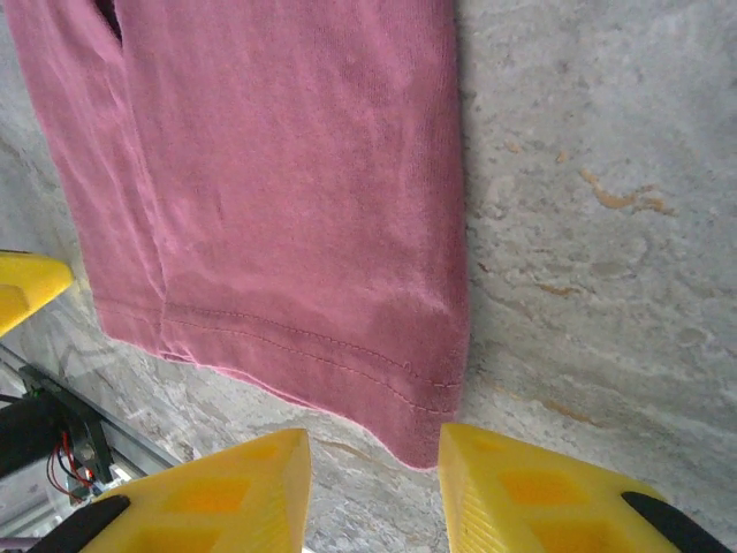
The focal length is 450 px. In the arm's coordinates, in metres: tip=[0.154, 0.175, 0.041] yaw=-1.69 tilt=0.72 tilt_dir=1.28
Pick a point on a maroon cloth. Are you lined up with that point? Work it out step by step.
Maroon cloth: at (257, 154)
Going straight down, the gripper lands at: (431, 401)
Offset right in the picture ≈ -0.065 m
Offset up in the picture ≈ 0.056 m
Picture right, in the arm's axes = (cos(yaw), sin(yaw)) = (cos(-1.69), sin(-1.69)) = (-0.119, -0.993)
Picture up, in the arm's axes = (-sin(yaw), cos(yaw)) = (0.993, -0.119)
Move = offset right × picture right + offset up × picture up = -0.065 × (-0.119, -0.993) + 0.056 × (0.993, -0.119) = (0.063, 0.058) m
Target = tip + move = (0.154, 0.175) + (0.063, 0.058) = (0.217, 0.233) m
Distance to move = √(0.063² + 0.058²) = 0.086 m
Lined up (within 0.02 m)? 0.086 ≥ 0.02, so no
